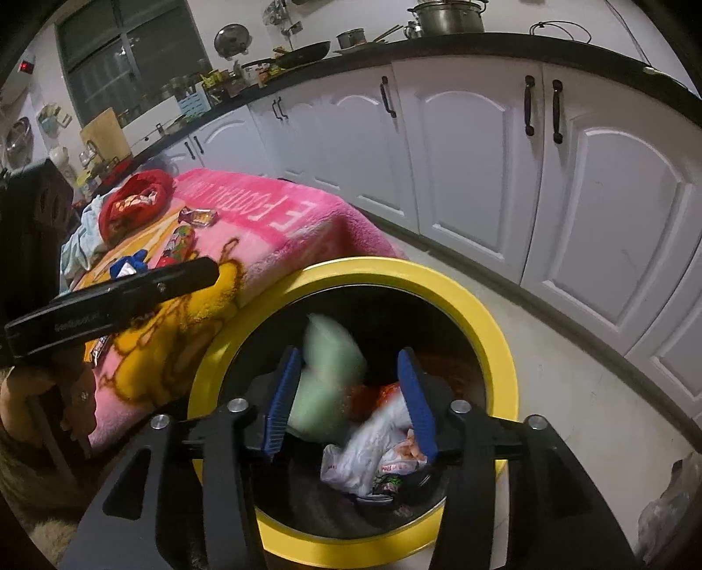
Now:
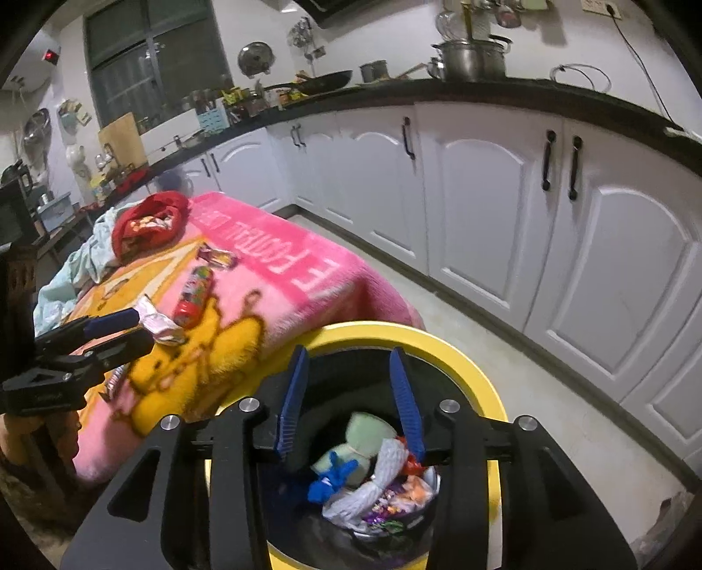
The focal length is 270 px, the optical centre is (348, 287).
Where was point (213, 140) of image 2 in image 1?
[195, 124]
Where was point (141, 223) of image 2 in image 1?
[126, 203]
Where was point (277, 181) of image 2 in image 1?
[262, 157]
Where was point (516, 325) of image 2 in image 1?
[512, 277]
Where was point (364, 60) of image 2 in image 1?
[341, 30]
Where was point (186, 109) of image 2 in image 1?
[166, 97]
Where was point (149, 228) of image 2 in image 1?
[133, 206]
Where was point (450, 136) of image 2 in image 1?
[430, 90]
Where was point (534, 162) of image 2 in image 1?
[515, 108]
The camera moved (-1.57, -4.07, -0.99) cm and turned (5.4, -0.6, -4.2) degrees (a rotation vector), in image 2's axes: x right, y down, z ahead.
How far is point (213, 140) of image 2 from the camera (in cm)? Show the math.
In image 1: (195, 124)
Lens distortion: too large to triangulate
Depth by eye: about 130.4 cm
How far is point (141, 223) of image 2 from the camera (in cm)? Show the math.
In image 1: (126, 203)
Lens distortion: too large to triangulate
Depth by eye: about 45.4 cm
